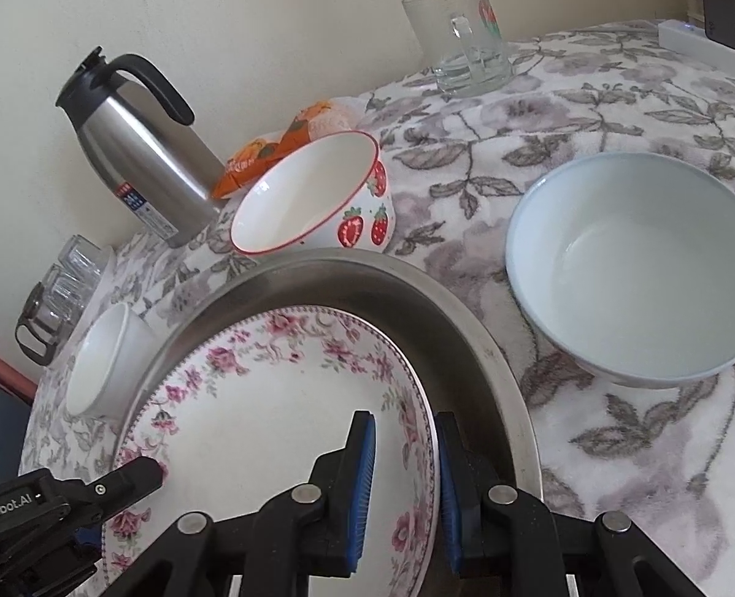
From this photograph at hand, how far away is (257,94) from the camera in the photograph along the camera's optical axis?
47.5 centimetres

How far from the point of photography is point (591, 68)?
0.275 meters

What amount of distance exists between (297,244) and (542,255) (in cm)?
12.4

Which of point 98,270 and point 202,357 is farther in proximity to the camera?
point 98,270

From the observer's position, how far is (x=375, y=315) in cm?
16.0

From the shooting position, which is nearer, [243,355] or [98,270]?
[243,355]

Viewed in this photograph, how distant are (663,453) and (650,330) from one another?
0.175 feet

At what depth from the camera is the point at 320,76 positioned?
461mm

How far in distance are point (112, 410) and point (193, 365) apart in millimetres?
146

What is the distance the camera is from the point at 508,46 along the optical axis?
14.67 inches

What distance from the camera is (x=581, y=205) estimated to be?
153 mm

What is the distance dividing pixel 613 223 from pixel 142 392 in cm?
27.6

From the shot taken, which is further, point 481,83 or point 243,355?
point 481,83

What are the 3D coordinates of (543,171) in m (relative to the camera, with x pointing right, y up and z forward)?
(0.117, 0.088, 0.225)

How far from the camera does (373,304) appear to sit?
0.161m

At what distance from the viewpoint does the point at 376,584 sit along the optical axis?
9.8cm

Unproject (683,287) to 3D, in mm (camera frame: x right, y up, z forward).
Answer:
(138, 8, 123)

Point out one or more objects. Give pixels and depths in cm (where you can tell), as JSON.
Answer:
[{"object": "glass mug", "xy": [465, 37]}, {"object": "pink-flowered plate", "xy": [269, 393], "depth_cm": 17.4}, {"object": "steel thermos", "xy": [140, 149], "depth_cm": 35.2}, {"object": "steel pan", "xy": [452, 320], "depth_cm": 12.6}, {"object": "charger", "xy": [723, 15]}, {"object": "strawberry bowl", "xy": [310, 197], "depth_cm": 29.0}]
